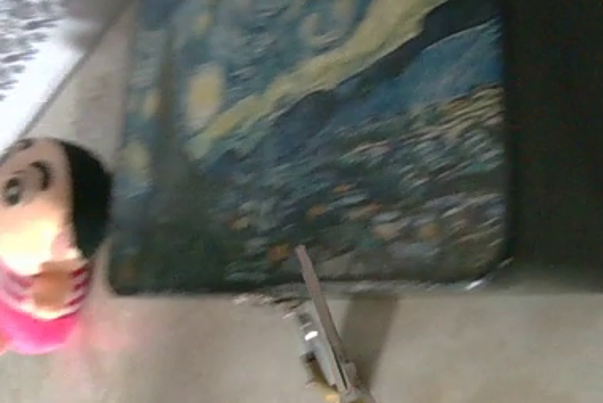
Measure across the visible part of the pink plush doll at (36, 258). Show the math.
Actual size ≈ 17.7 cm
Edges: (23, 352), (53, 139)
Size in pixels = √((53 - 23)² + (352 - 139)²) = 215 px
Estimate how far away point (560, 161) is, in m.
0.189
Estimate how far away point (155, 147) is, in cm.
31.1
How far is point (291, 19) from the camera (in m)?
0.246
